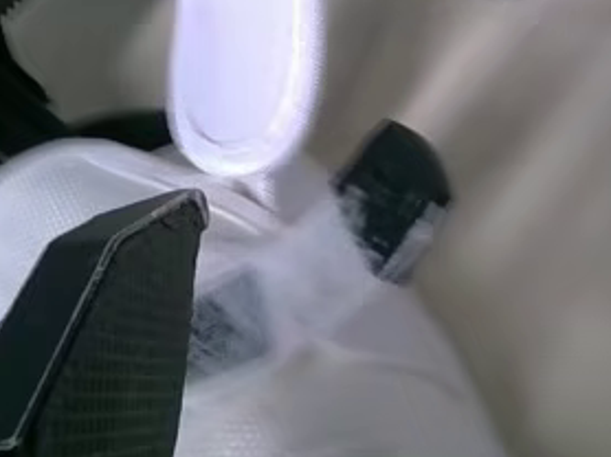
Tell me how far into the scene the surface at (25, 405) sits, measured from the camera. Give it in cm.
That's 6.5 centimeters.
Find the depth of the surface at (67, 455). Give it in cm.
6.9 centimeters.
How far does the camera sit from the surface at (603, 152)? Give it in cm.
It's 18.6 centimeters away.
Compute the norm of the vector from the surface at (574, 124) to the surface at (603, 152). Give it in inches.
About 0.4 inches apart.
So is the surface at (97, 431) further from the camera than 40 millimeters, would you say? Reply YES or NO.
YES
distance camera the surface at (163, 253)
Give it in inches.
Approximately 3.7 inches.
